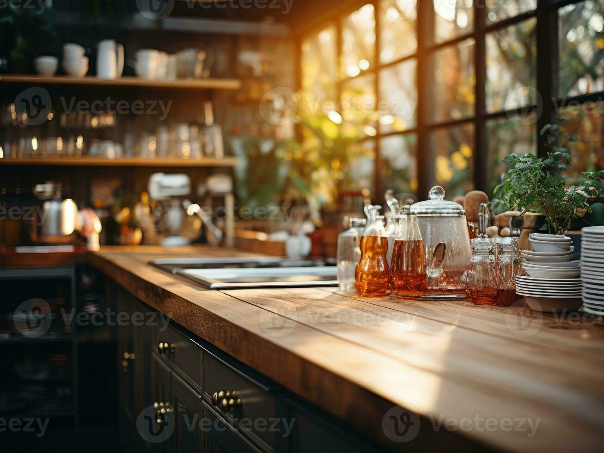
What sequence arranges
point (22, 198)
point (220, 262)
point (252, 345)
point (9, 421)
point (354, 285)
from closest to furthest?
point (252, 345) < point (354, 285) < point (220, 262) < point (9, 421) < point (22, 198)

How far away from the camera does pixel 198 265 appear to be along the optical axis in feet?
8.38

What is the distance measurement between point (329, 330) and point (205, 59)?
12.5 feet

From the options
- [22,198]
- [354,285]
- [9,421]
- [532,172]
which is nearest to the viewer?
[532,172]

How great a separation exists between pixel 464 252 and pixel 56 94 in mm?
3529

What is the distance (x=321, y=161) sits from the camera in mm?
3823

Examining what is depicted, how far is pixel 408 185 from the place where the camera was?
367 cm

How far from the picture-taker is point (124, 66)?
170 inches

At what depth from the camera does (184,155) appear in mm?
4217

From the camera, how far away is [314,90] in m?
4.55

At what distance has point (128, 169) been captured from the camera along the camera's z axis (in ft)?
14.6

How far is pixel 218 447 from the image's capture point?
52.7 inches

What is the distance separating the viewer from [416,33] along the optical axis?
3.22 metres

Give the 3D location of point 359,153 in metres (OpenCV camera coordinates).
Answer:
(0.33, -0.42, 3.74)

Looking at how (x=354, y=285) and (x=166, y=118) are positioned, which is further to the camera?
(x=166, y=118)

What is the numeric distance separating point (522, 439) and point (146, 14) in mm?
4310

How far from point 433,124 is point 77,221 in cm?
228

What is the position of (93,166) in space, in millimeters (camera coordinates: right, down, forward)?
(-1391, -402, 4396)

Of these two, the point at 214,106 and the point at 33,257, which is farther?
the point at 214,106

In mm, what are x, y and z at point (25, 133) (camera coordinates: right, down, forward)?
(-1789, -599, 4272)

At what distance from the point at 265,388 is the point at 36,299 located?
3.39 m

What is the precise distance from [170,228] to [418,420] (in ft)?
12.7

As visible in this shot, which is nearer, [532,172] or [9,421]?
[532,172]
